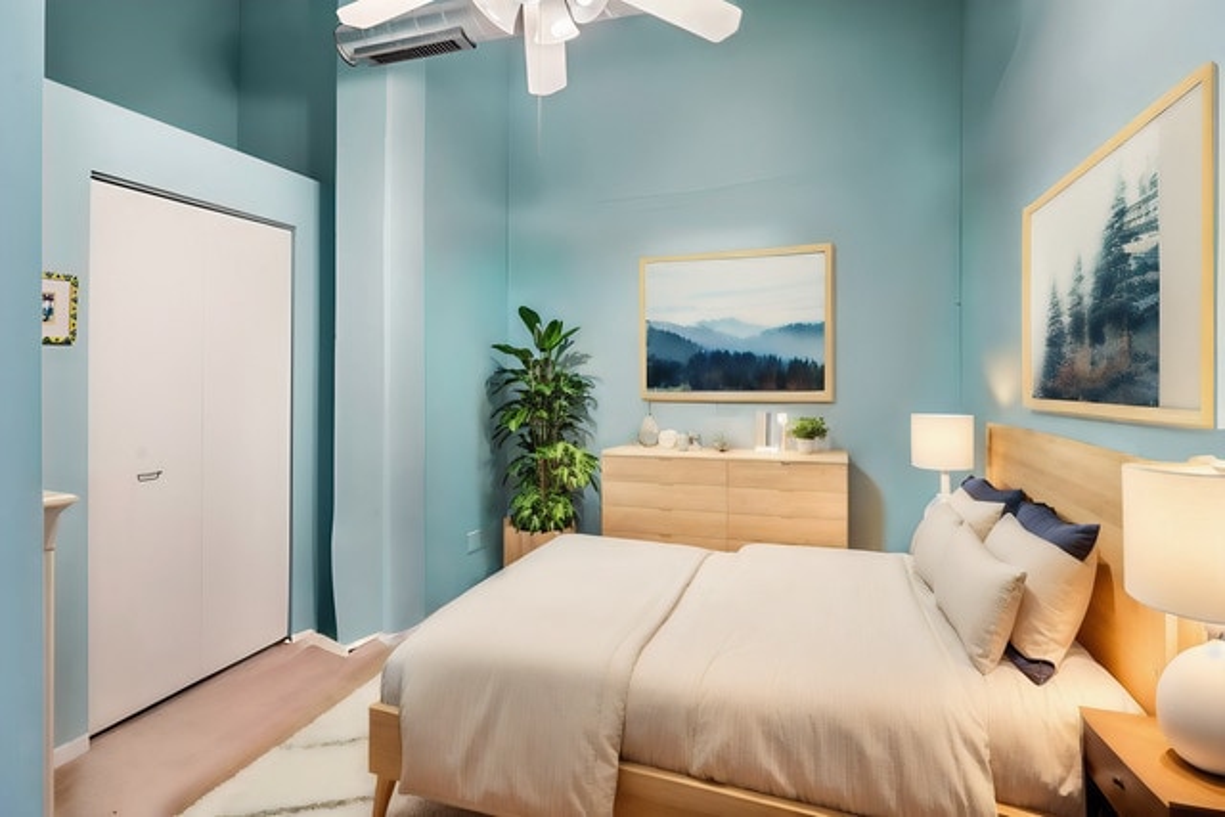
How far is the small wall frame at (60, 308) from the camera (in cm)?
226.6
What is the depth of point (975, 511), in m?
2.236
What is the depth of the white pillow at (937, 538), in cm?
236.5
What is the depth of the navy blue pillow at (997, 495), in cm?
245.3
